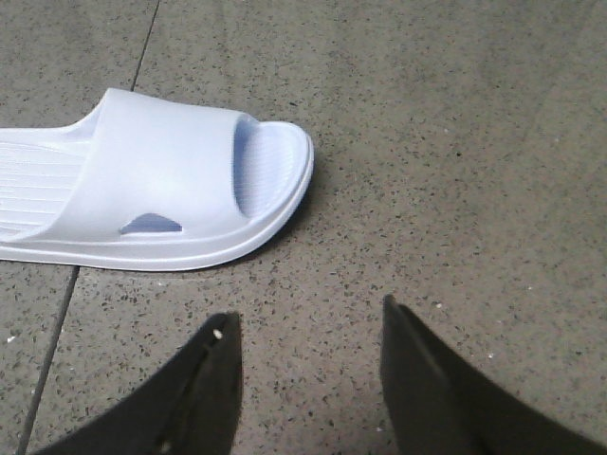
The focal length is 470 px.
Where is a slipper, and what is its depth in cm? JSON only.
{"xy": [153, 184], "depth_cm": 24.5}
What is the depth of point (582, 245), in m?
0.28
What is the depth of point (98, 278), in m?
0.26
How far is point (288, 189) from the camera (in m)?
0.27
